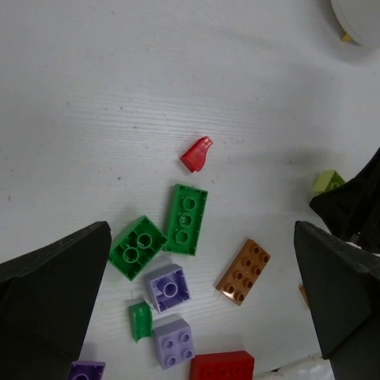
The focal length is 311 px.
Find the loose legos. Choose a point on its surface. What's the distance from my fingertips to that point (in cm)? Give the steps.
Where the fingertips would meet: at (199, 228), depth ≈ 14.9 cm
Loose legos: at (187, 219), depth ≈ 29.7 cm
Forward = object depth - fingertip depth = 29.7 - 14.9 = 14.8 cm
Right of the fingertips ≈ -1.8 cm
Down from the fingertips ≈ 0.8 cm
Straight-line distance = √(forward² + right² + down²) = √(14.8² + (-1.8)² + 0.8²) = 14.9 cm
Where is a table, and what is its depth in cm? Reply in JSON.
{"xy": [76, 95], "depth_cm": 25.8}
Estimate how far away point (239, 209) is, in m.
0.33
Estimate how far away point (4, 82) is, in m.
0.23
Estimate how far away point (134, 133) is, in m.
0.28
